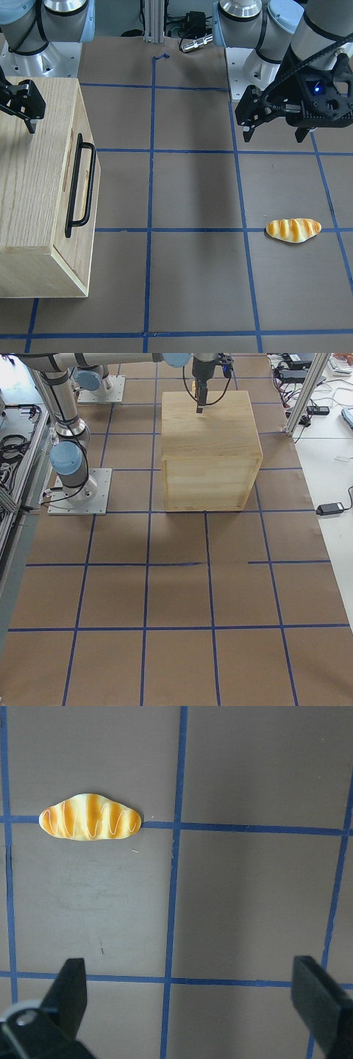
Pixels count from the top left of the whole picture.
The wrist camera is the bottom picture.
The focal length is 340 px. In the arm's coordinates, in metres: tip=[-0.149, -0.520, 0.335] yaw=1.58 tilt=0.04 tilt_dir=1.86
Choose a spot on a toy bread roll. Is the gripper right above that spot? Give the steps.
Toy bread roll: at (90, 816)
Going straight down, the gripper lands at: (168, 863)
Offset right in the image ~ -0.099 m
Offset up in the image ~ 0.066 m
Image right, in the arm's axes = (cos(yaw), sin(yaw)) = (cos(1.58), sin(1.58)) = (-0.009, 1.000)
Image up, in the arm's axes = (-sin(yaw), cos(yaw)) = (-1.000, -0.009)
Move = offset right * image right + offset up * image up = -0.099 * (-0.009, 1.000) + 0.066 * (-1.000, -0.009) = (-0.065, -0.100) m
Target = tip + move = (-0.149, -0.520) + (-0.065, -0.100) = (-0.214, -0.620) m
Distance to move = sqrt((-0.065)**2 + (-0.100)**2) = 0.119 m
Lined up (within 0.02 m)? 0.119 >= 0.02, so no
